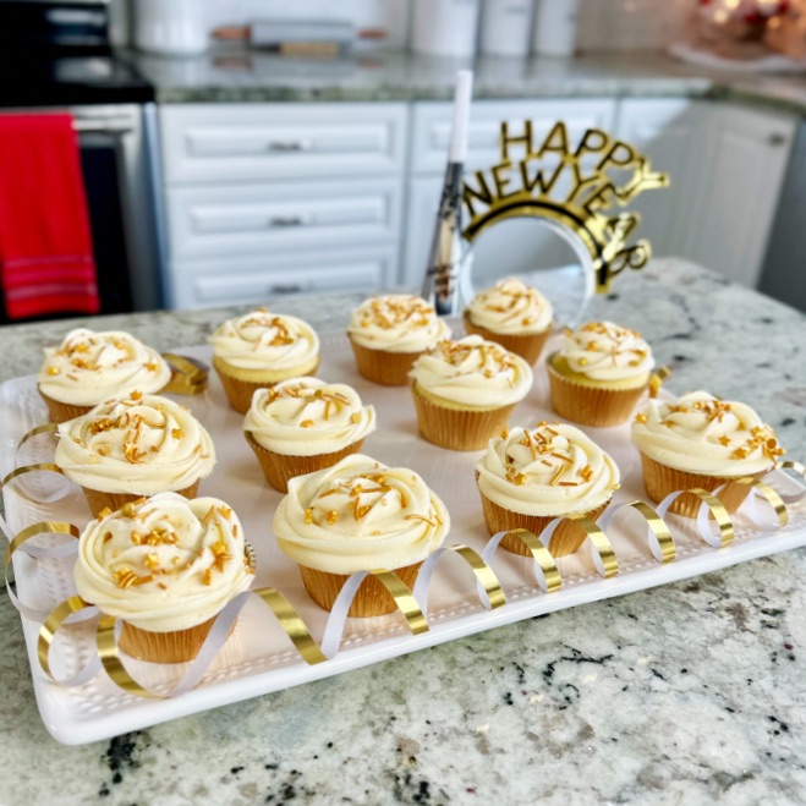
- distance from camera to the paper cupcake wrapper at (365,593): 59.1 cm
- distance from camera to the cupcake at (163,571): 56.0 cm
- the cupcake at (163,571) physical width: 7.1 cm
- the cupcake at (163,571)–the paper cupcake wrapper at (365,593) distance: 9.2 cm
